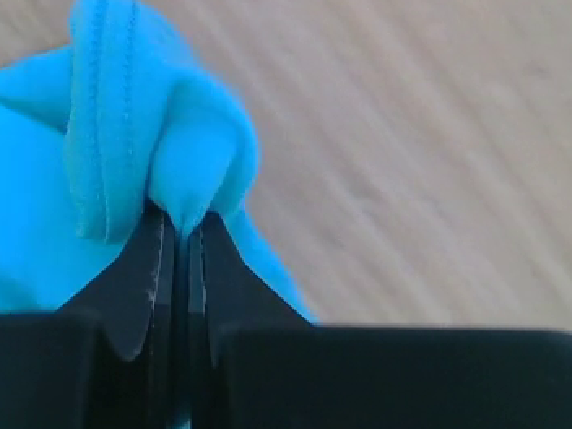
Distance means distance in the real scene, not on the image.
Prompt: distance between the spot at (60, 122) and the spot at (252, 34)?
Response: 90 millimeters

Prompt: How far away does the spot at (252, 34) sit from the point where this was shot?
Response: 264 millimeters

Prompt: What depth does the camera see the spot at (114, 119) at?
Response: 146 millimeters

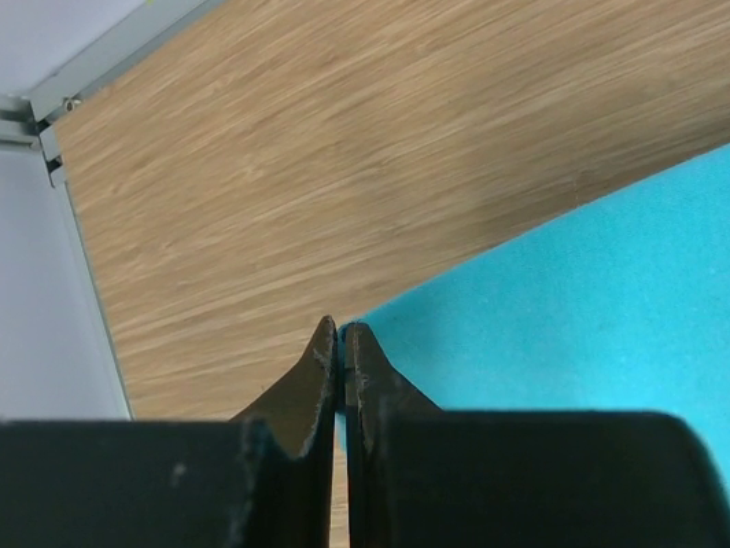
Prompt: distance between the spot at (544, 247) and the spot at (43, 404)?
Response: 352 millimeters

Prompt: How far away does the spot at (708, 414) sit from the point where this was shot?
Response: 188 millimeters

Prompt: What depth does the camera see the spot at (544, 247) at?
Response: 183 millimeters

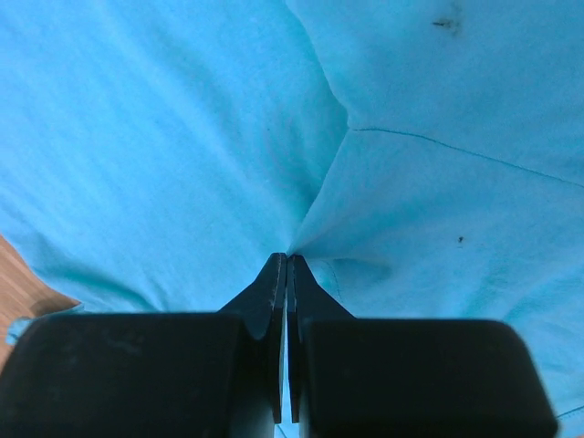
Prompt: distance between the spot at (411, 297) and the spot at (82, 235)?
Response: 176 millimeters

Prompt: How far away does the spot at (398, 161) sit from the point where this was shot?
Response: 137 millimeters

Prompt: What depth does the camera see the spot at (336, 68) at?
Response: 129 millimeters

